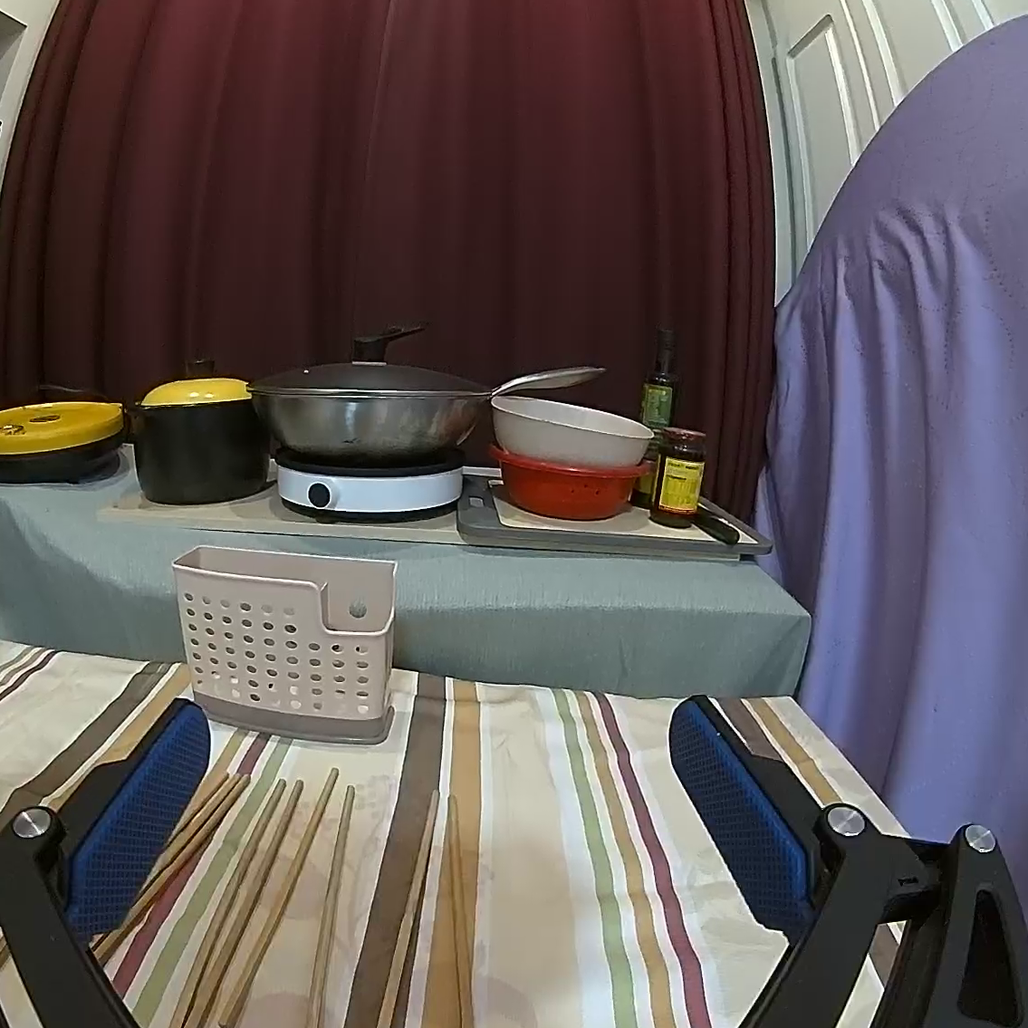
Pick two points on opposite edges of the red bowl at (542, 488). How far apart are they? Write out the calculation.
Actual size ≈ 16.9 cm
Opposite edges: (502, 479), (630, 494)
Apparent size = √((630 - 502)² + (494 - 479)²) = 129 px
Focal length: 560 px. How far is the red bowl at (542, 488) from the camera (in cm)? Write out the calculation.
Depth = focal length · actual size / apparent size = 560 · 16.9 / 129 = 73.4 cm
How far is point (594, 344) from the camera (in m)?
1.004
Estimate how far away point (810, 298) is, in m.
0.713
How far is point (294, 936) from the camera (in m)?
0.257
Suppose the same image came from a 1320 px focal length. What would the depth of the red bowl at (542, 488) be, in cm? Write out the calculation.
Depth = focal length · actual size / apparent size = 1320 · 16.9 / 129 = 172.9 cm
